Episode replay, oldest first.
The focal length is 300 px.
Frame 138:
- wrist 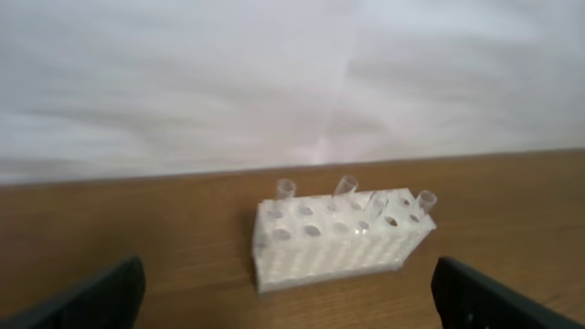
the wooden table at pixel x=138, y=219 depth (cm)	36.7
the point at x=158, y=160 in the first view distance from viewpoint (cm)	40.2
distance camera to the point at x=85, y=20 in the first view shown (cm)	27.0
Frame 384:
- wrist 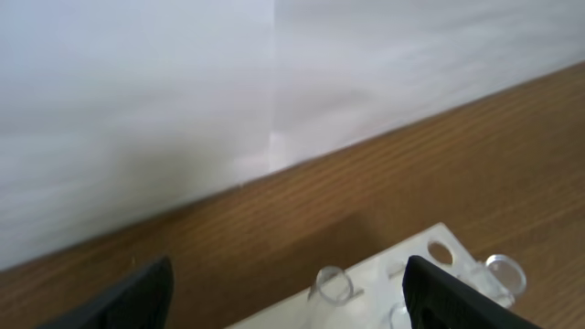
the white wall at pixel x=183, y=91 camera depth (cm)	20.7
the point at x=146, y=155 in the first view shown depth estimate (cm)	39.1
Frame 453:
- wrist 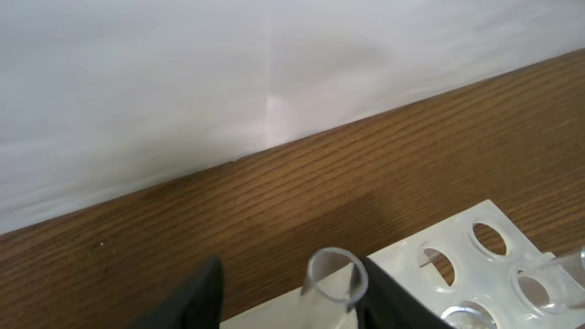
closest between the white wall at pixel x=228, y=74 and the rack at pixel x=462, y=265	rack
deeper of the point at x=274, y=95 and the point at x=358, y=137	point at x=358, y=137
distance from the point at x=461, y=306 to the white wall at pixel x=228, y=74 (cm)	18.0
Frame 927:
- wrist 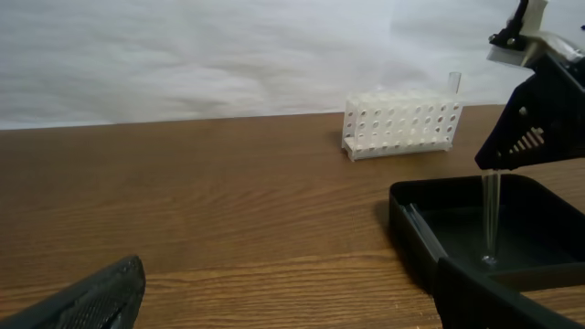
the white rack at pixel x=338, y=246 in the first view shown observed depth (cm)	29.5
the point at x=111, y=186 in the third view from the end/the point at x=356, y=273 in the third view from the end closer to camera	point at x=356, y=273 in the third view from the end
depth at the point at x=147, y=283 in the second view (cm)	8.3
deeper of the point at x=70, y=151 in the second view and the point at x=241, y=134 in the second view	point at x=241, y=134 in the second view
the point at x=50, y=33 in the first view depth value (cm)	27.0
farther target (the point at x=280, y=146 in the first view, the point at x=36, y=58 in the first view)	point at x=280, y=146 in the first view
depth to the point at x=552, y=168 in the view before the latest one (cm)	27.0
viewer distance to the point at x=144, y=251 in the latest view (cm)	32.1
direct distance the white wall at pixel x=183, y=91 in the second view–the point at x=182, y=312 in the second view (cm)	17.0
